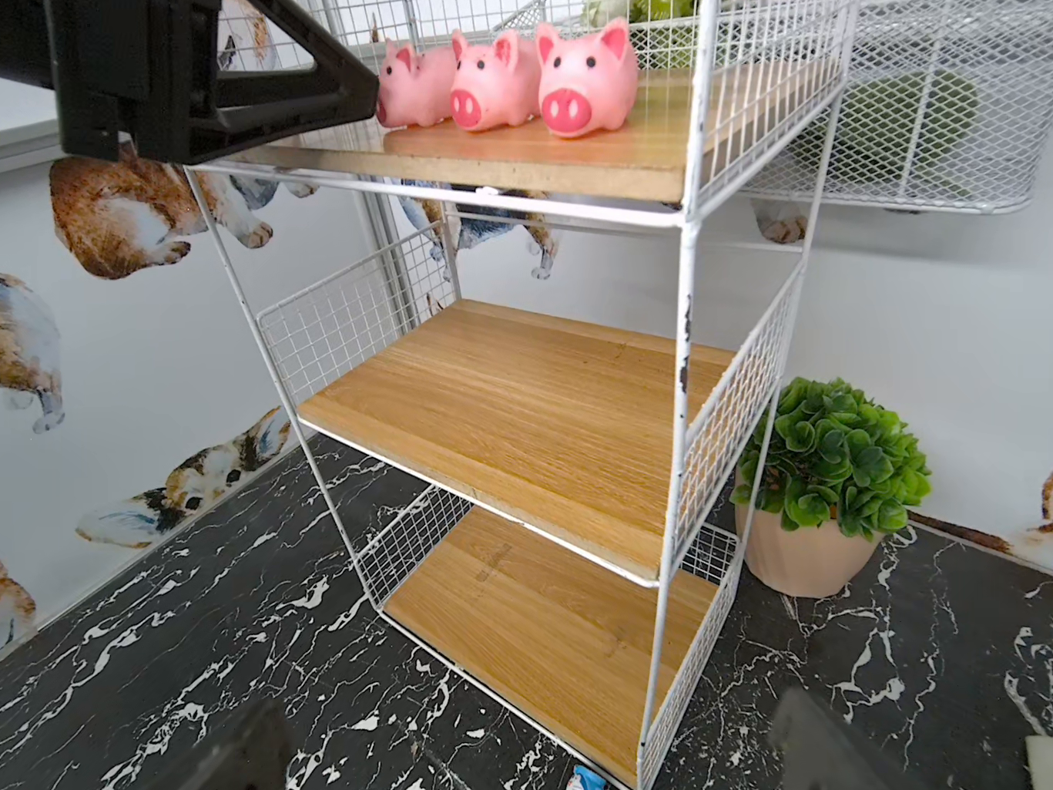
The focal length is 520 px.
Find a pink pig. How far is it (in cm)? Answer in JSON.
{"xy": [588, 69], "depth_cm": 16.8}
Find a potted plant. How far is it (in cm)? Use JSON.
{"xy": [845, 471], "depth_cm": 38.0}
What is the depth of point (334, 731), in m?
0.458
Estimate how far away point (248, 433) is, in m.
0.783
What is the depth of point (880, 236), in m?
0.453
